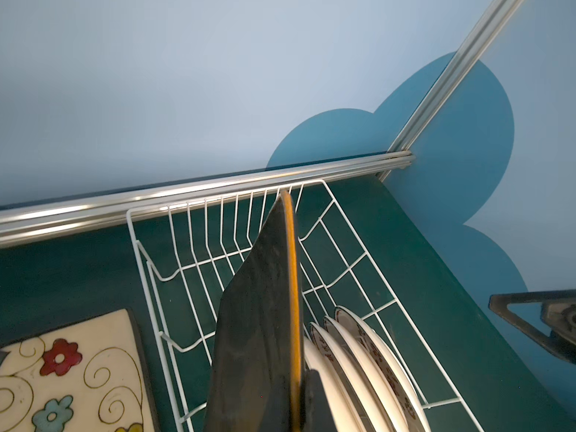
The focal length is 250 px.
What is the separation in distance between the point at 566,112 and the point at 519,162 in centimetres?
9.6

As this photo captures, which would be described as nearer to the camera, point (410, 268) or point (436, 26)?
point (436, 26)

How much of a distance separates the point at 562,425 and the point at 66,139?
3.182ft

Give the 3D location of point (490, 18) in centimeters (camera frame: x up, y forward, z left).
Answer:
(35.7, 49.2, -39.3)

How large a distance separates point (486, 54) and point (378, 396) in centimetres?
64.1

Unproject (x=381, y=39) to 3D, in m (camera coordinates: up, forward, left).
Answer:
(0.264, 0.410, -0.150)

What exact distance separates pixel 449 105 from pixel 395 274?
15.40 inches

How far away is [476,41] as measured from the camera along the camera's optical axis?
1.679 feet

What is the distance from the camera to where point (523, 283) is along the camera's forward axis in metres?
0.518

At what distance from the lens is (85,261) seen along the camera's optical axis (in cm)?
35.3

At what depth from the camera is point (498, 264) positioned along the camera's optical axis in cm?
54.9

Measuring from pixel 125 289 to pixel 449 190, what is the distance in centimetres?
69.9

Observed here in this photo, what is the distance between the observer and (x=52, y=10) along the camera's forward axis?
220 millimetres

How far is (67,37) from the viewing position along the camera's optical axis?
0.237 meters

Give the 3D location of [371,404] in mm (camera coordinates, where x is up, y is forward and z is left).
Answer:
(-153, 205, -73)

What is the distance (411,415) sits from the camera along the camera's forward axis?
21.6 cm

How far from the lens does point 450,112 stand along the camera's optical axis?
0.583 m

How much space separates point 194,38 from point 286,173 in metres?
0.226

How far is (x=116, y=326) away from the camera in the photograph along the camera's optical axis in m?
0.317

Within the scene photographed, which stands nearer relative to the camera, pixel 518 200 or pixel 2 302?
pixel 2 302

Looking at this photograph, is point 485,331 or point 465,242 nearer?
point 485,331

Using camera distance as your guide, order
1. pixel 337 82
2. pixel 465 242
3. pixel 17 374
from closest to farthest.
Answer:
1. pixel 17 374
2. pixel 337 82
3. pixel 465 242

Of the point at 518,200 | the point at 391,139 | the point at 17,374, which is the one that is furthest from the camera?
the point at 391,139
